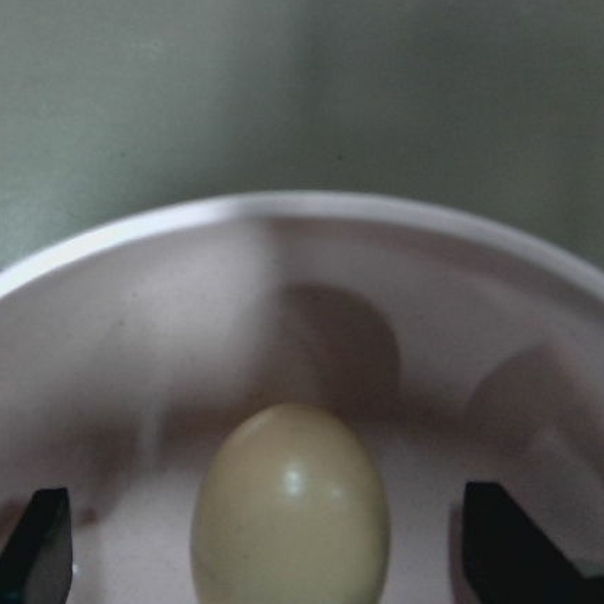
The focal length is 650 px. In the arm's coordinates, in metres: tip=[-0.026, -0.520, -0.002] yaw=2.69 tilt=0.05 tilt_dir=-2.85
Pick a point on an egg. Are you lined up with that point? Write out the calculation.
Egg: at (289, 519)
Where the gripper would land: (261, 503)
Offset right in the picture ≈ 0.003 m
Offset up in the picture ≈ 0.010 m, ignoring height (the point only appears below the landing spot because of the viewpoint)
Picture right, in the arm's axes = (cos(yaw), sin(yaw)) = (cos(2.69), sin(2.69)) = (-0.900, 0.436)
Picture up, in the arm's axes = (-sin(yaw), cos(yaw)) = (-0.436, -0.900)
Move = offset right × picture right + offset up × picture up = 0.003 × (-0.900, 0.436) + 0.010 × (-0.436, -0.900) = (-0.007, -0.008) m
New position = tip + move = (-0.026, -0.520) + (-0.007, -0.008) = (-0.033, -0.528) m
Length of the move = √((-0.007)² + (-0.008)²) = 0.011 m
Lined up (within 0.02 m)? 0.011 < 0.02, so yes
